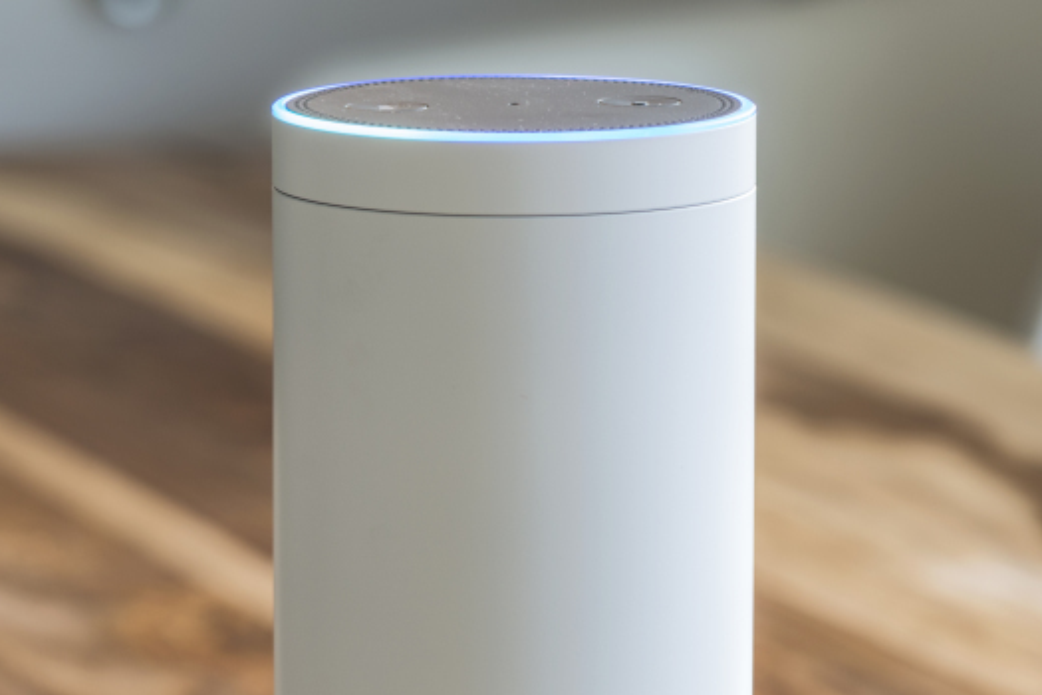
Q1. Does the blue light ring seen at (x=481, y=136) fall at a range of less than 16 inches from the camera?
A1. no

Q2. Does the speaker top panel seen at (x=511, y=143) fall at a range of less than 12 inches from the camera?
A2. no

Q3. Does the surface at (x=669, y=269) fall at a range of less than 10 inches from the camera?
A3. no

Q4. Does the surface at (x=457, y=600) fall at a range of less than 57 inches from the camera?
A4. yes

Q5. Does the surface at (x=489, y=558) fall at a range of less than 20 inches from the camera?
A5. no

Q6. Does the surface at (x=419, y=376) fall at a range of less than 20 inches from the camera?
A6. no

